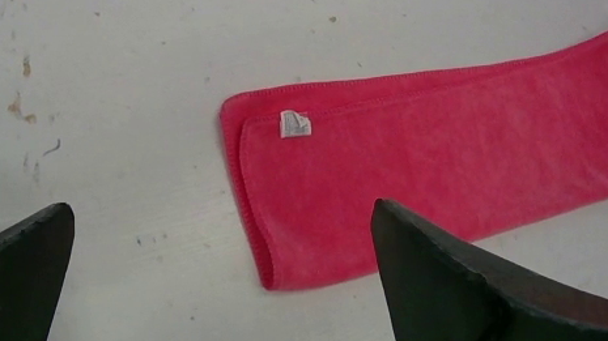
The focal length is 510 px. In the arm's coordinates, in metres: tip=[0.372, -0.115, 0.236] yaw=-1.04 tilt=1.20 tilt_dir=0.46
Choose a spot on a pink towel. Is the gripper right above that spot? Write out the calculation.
Pink towel: pixel (494, 148)
Going straight down, the gripper lands at: (177, 267)
Error right in the image ~ 0.264 m
Error up in the image ~ 0.102 m
Image right, in the arm's axes = (cos(yaw), sin(yaw)) = (cos(-1.04), sin(-1.04)) = (0.506, -0.862)
Image up, in the arm's axes = (-sin(yaw), cos(yaw)) = (0.862, 0.506)
Move = error right * image right + error up * image up = 0.264 * (0.506, -0.862) + 0.102 * (0.862, 0.506) = (0.222, -0.176) m
Target = tip + move = (0.372, -0.115) + (0.222, -0.176) = (0.594, -0.291) m
Distance to move = sqrt(0.222**2 + (-0.176)**2) = 0.283 m
Lined up (within 0.02 m)? 0.283 >= 0.02, so no
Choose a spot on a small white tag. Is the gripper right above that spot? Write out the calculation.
Small white tag: pixel (297, 124)
Going straight down, the gripper lands at: (177, 267)
Error right in the image ~ 0.089 m
Error up in the image ~ 0.110 m
Image right, in the arm's axes = (cos(yaw), sin(yaw)) = (cos(-1.04), sin(-1.04)) = (0.506, -0.862)
Image up, in the arm's axes = (-sin(yaw), cos(yaw)) = (0.862, 0.506)
Move = error right * image right + error up * image up = 0.089 * (0.506, -0.862) + 0.110 * (0.862, 0.506) = (0.140, -0.021) m
Target = tip + move = (0.372, -0.115) + (0.140, -0.021) = (0.512, -0.136) m
Distance to move = sqrt(0.140**2 + (-0.021)**2) = 0.142 m
Lined up (within 0.02 m)? 0.142 >= 0.02, so no
